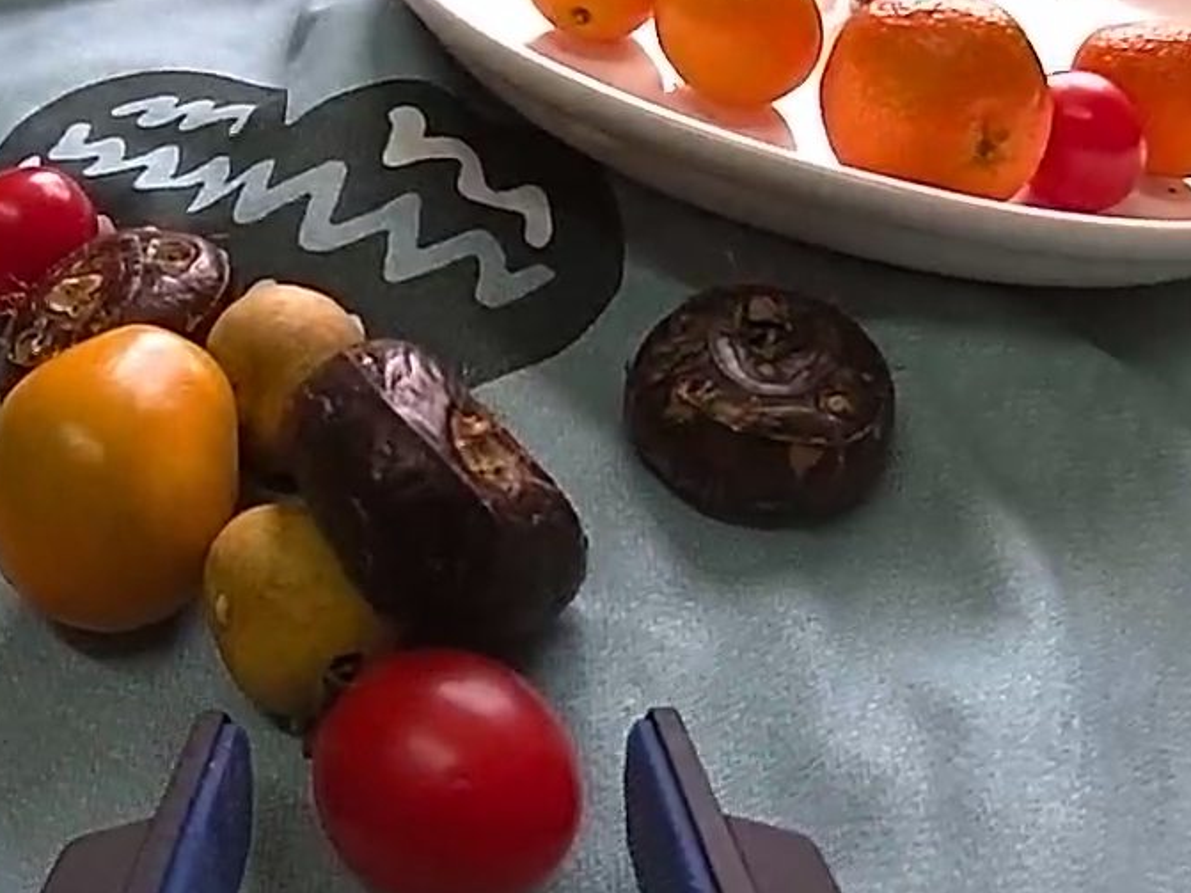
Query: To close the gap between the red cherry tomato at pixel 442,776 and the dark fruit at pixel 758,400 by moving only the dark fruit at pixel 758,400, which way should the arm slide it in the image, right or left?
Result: left
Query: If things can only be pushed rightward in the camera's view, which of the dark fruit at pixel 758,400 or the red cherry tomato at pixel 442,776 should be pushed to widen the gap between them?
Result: the dark fruit
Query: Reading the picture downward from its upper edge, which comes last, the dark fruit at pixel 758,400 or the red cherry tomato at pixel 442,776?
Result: the red cherry tomato
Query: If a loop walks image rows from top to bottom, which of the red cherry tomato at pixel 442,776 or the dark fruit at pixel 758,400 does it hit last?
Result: the red cherry tomato
